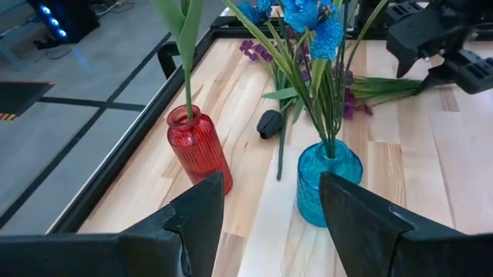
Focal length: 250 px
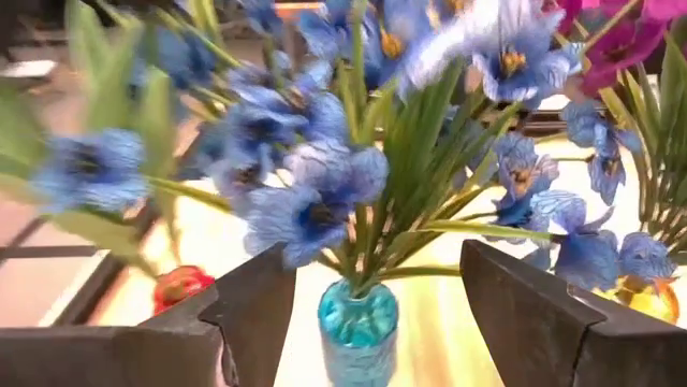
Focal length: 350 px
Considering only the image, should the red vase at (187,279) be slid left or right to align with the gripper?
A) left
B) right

B

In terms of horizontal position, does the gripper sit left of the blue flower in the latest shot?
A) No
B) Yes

A

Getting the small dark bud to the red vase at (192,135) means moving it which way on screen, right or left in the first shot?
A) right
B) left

B

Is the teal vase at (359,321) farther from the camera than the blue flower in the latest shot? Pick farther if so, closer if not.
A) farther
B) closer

A

